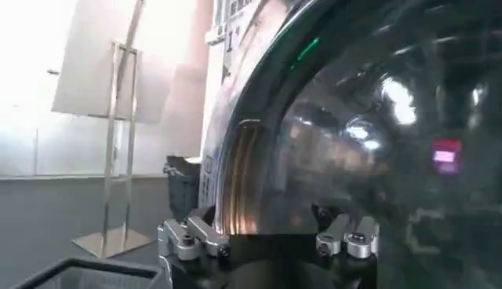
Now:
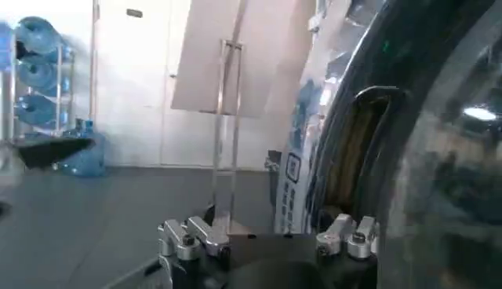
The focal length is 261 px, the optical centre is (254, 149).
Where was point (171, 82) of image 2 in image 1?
[50, 78]
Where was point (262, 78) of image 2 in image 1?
[159, 84]
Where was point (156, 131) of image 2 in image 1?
[28, 136]
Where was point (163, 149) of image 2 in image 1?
[38, 157]
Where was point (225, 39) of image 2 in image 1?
[118, 42]
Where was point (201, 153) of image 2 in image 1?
[90, 161]
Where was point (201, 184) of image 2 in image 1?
[90, 195]
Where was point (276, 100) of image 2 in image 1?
[176, 105]
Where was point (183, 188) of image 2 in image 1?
[68, 201]
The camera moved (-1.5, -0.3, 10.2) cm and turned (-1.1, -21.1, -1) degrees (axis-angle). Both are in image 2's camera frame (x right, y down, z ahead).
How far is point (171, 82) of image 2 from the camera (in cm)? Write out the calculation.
In image 1: (50, 78)
Lens distortion: small
Corrected for the turn = (50, 78) rotated by (1.1, 21.1, 1) degrees = (175, 83)
Shift in x = 175 - 171 = 4 px, too small to triangulate
Estimated depth ≈ 296.2 cm
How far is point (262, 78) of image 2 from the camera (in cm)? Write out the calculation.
In image 1: (159, 84)
Lens distortion: small
Corrected for the turn = (159, 84) rotated by (1.1, 21.1, 1) degrees = (260, 82)
Shift in y = 82 - 78 = 4 px, too small to triangulate
Estimated depth ≈ 152.5 cm
